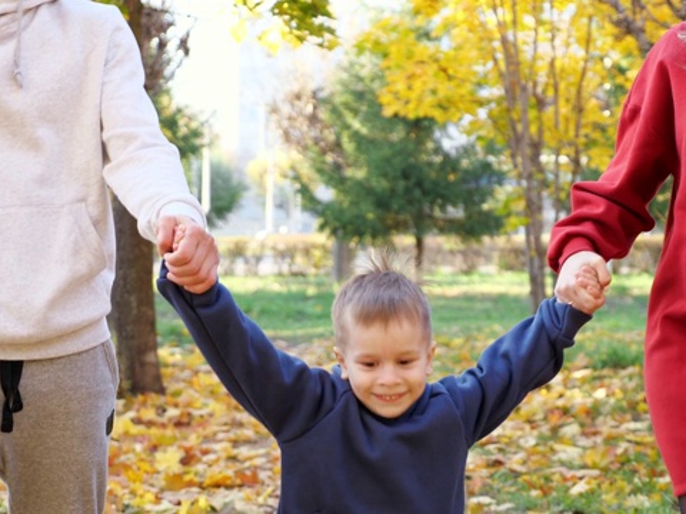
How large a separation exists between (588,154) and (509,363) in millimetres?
8716

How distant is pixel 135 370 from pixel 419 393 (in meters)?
6.51

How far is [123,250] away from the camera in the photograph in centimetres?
887

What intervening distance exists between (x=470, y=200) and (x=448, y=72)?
15.0m

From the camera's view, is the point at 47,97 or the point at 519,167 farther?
the point at 519,167

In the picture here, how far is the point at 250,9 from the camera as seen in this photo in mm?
6660

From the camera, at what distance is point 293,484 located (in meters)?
2.89

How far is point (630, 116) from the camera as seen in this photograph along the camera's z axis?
116 inches

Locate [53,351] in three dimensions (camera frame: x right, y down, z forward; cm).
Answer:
(-63, 21, 291)

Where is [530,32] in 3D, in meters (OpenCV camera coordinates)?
(1.50, -1.80, 10.58)

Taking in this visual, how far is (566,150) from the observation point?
11267 millimetres

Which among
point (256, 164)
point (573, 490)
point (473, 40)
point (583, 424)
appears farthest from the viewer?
point (256, 164)

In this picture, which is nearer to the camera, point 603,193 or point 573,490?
point 603,193

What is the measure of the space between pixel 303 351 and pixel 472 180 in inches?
505

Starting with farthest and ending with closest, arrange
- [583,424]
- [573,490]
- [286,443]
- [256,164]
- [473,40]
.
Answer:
[256,164]
[473,40]
[583,424]
[573,490]
[286,443]

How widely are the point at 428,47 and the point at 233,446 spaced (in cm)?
421

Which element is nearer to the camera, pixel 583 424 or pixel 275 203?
pixel 583 424

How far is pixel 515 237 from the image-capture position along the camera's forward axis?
33.0 meters

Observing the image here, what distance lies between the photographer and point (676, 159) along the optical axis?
289 centimetres

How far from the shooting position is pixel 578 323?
306cm

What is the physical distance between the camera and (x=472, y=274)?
3021 centimetres

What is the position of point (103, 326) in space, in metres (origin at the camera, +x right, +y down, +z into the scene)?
(-0.55, 0.16, 3.05)

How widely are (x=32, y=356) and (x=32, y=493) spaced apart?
337mm
